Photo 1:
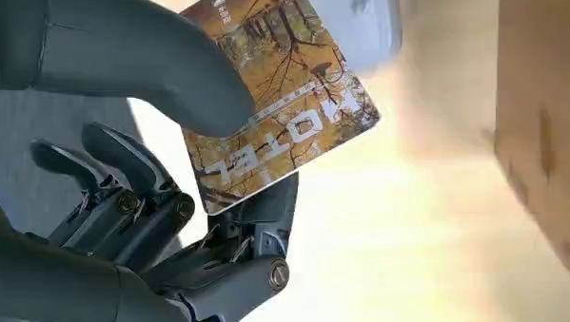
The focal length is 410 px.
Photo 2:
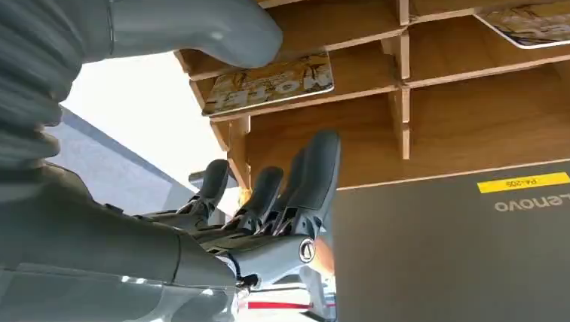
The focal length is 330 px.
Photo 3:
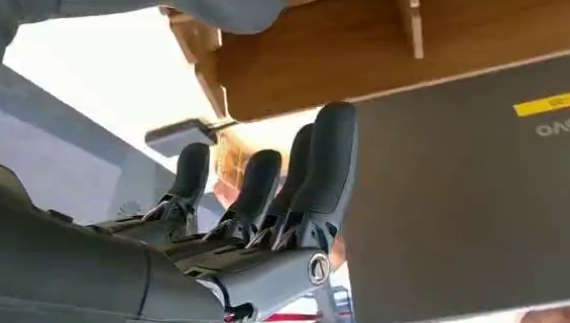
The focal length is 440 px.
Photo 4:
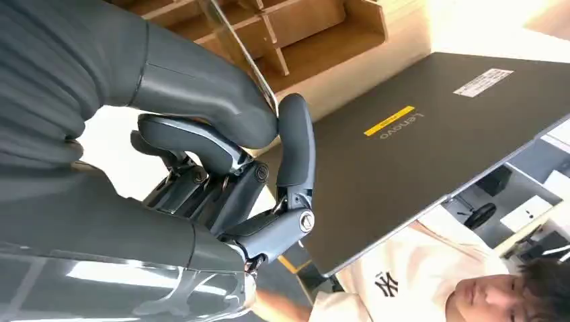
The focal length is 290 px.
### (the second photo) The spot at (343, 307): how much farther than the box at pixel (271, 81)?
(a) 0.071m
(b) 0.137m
(b)

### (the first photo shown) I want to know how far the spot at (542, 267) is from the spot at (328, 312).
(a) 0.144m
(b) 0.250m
(a)

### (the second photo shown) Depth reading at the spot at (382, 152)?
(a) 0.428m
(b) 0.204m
(b)

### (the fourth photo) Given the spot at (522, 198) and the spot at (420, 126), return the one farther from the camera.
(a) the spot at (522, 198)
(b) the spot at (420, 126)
(a)

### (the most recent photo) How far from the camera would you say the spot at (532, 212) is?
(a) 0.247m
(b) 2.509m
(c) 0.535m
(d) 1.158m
(b)

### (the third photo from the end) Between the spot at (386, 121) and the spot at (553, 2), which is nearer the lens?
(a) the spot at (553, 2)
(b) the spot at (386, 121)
(a)

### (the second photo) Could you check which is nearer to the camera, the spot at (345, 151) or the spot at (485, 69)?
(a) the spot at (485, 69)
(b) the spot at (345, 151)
(a)

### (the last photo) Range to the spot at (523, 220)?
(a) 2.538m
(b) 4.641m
(a)

